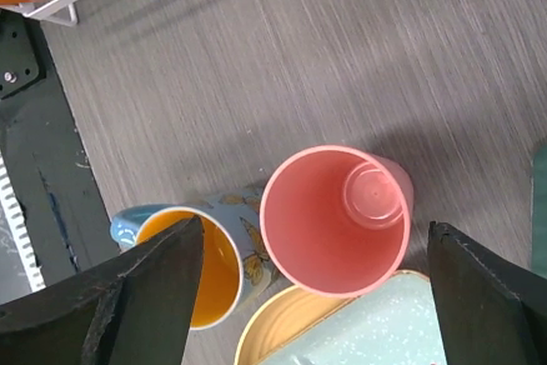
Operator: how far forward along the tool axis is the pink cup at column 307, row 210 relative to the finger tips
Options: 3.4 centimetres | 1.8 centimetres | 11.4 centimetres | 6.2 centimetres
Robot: 11.4 centimetres
